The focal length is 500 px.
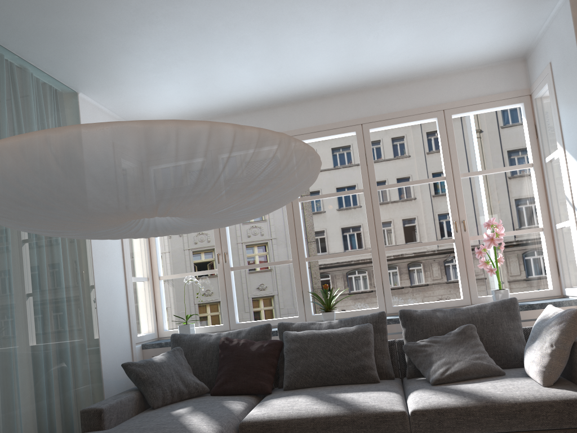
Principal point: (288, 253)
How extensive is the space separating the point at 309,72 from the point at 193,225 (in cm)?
217

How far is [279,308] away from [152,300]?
187ft

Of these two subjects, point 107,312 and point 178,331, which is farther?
point 178,331

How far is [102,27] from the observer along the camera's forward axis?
296 centimetres

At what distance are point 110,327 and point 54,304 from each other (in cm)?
67

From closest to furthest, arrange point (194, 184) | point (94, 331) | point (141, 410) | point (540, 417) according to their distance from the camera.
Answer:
point (194, 184) → point (540, 417) → point (141, 410) → point (94, 331)

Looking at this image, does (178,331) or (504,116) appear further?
(504,116)

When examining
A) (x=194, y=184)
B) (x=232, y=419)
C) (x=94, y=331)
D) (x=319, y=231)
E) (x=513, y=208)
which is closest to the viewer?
(x=194, y=184)

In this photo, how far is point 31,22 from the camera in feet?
9.29

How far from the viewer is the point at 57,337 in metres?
3.18

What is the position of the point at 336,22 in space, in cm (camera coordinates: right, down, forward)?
(31, -149, 321)

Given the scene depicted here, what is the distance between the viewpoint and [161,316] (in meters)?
4.57

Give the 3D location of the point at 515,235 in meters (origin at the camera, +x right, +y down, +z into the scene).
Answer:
(22.68, -1.80, 49.70)

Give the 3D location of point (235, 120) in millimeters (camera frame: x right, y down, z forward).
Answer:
(-485, -1212, 4543)

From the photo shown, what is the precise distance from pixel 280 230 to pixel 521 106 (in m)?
34.8

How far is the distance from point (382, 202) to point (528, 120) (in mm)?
55318

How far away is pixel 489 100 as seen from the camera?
4129 millimetres

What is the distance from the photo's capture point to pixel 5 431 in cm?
267

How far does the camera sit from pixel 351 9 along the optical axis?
10.1 feet

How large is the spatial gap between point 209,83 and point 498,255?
5144 cm

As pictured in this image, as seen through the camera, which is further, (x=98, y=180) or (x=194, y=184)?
(x=194, y=184)

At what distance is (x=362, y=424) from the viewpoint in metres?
2.70

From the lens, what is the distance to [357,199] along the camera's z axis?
195 ft
